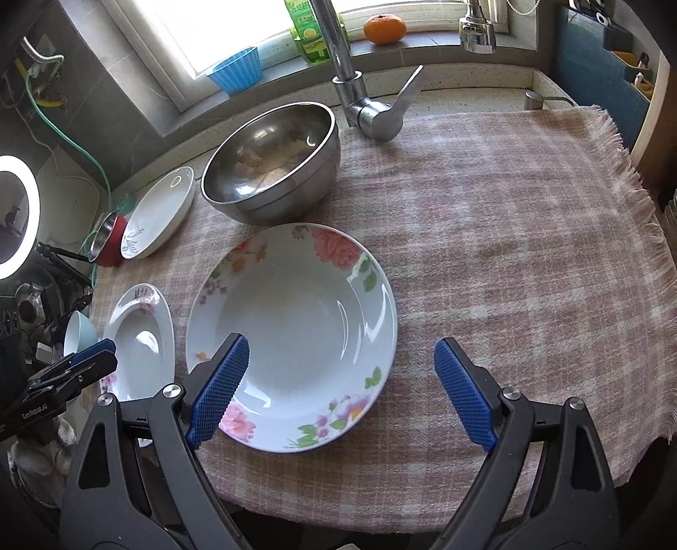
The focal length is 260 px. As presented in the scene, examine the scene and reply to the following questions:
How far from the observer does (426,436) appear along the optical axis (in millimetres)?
149

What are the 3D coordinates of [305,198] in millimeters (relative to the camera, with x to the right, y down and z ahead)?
(-29, -58, 213)

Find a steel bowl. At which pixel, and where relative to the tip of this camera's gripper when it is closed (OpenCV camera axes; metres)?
[271,164], offset (-0.073, -0.145, 0.125)

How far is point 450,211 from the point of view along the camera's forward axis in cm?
21.6

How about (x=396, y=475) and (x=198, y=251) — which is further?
(x=198, y=251)

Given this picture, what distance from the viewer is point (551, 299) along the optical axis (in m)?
0.158

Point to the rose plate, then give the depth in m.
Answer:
(295,334), 0.206 m

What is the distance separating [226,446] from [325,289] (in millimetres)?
174

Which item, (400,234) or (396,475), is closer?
(396,475)

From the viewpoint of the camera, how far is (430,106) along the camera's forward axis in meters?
0.341

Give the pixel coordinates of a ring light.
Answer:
[17, 216]

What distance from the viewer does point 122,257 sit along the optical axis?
1.197 ft

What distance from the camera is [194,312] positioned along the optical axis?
0.212 meters

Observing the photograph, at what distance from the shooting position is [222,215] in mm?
305

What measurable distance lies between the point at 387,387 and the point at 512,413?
0.124 meters

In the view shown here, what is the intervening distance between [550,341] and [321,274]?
0.638ft

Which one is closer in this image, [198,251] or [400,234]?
[400,234]

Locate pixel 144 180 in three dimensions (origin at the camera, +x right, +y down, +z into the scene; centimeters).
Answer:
(-53.7, -23.9, 53.9)

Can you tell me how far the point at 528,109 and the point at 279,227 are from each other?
14.52 inches

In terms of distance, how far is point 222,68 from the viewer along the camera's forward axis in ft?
1.076
